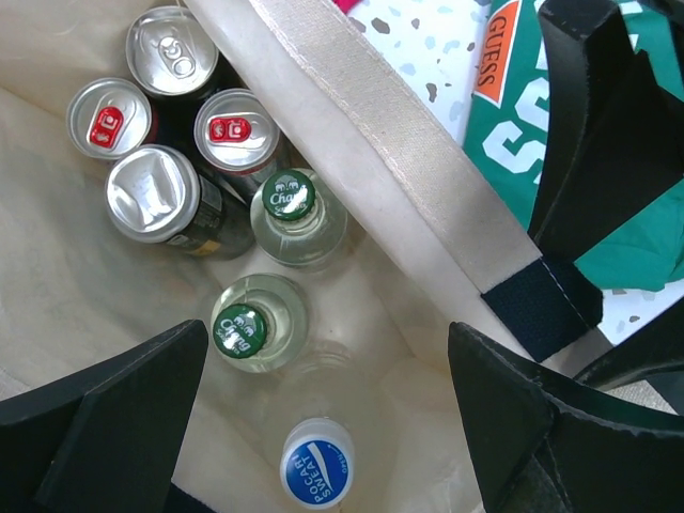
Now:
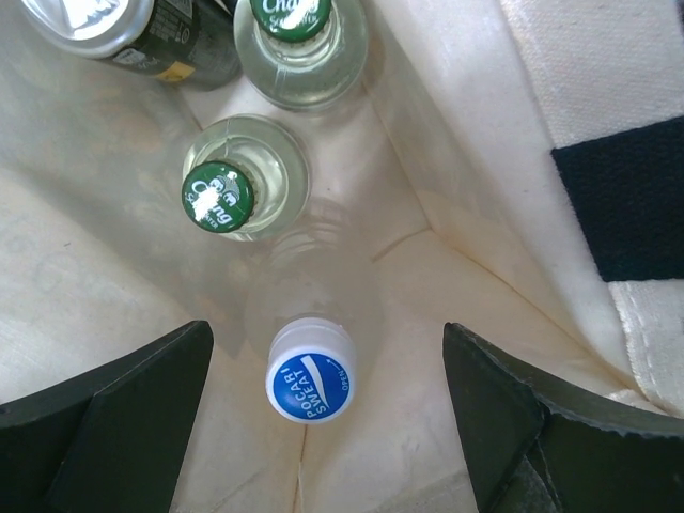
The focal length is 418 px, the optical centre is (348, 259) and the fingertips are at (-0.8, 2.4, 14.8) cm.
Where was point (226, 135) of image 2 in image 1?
[245, 287]
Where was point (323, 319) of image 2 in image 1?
[326, 419]
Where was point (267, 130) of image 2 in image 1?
[276, 283]
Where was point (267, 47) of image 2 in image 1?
[274, 225]
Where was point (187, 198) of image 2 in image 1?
[217, 332]
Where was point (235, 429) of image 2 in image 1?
out of view
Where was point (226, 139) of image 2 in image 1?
[245, 291]
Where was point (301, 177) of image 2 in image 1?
[304, 317]
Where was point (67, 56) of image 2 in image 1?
[137, 242]
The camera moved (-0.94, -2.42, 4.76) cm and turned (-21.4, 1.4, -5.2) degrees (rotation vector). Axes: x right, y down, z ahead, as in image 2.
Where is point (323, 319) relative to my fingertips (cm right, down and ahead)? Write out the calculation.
Same point in image 1: (326, 419)
Lens distortion: small
Without the rotation = (326, 419) rotated by (21.4, -1.4, 5.2) degrees = (311, 253)
Disparity in y = 253 - 319 = -66 px
Pixels from centre = 253 - 259 = -6 px
Depth = (focal length × move down - pixels from centre × move ahead) / disparity = (418 × (-2.42) - (-6) × 4.76) / (-66) = (-1011.56 - (-28.56)) / (-66) = -983 / (-66) = 14.9 cm
Right of the camera = (x - centre x) × depth / focal length = (323 - 348) × 14.9 / 418 = -0.9 cm
Down from the camera = (y - centre y) × depth / focal length = (319 - 259) × 14.9 / 418 = 2.1 cm
From the fingertips = (right, down, depth) - fingertips = (-0.9, 2.1, 14.9) - (-0.8, 2.4, 14.8) = (-0.1, -0.3, 0.1) cm
Would closing now pinch that exact spot? yes
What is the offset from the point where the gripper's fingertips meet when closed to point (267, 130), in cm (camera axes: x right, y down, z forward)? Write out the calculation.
Same point in image 1: (276, 283)
Lens distortion: small
Without the rotation = (276, 283) rotated by (21.4, -1.4, 5.2) degrees = (267, 114)
Disparity in y = 114 - 130 = -16 px
Pixels from centre = 114 - 259 = -145 px
Depth = (focal length × move down - pixels from centre × move ahead) / disparity = (418 × (-2.42) - (-145) × 4.76) / (-16) = (-1011.56 - (-690.2)) / (-16) = -321.36 / (-16) = 20.1 cm
Right of the camera = (x - centre x) × depth / focal length = (267 - 348) × 20.1 / 418 = -3.9 cm
Down from the camera = (y - centre y) × depth / focal length = (130 - 259) × 20.1 / 418 = -6.2 cm
From the fingertips = (right, down, depth) - fingertips = (-3.9, -6.2, 20.1) - (-0.8, 2.4, 14.8) = (-3.1, -8.6, 5.3) cm
Would closing now pinch that exact spot? no
